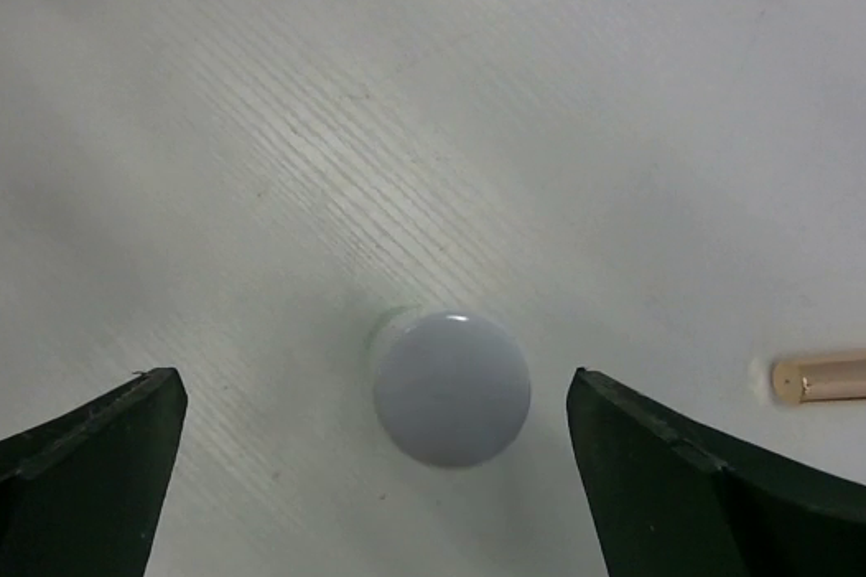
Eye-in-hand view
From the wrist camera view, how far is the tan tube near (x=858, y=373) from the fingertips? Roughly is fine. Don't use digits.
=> One hundred eighty-five millimetres.
